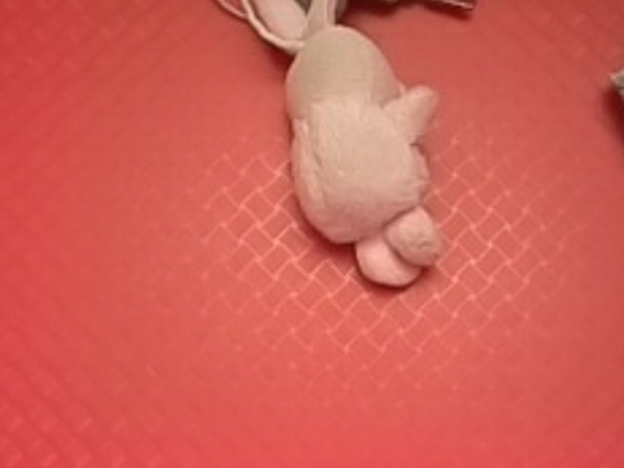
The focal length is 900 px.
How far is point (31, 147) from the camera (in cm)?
30.2
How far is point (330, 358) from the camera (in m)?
0.295
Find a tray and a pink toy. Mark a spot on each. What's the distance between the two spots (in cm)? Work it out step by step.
Tray: pixel (141, 417), depth ≈ 29.3 cm
Pink toy: pixel (357, 166), depth ≈ 27.7 cm
Difference in the image plane ≈ 10.5 cm
Depth difference = 29.3 − 27.7 = 1.6 cm
Straight-line distance = √(difference in the image plane² + depth difference²) = √(10.5² + 1.6²) = 10.6 cm
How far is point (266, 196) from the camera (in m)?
0.300
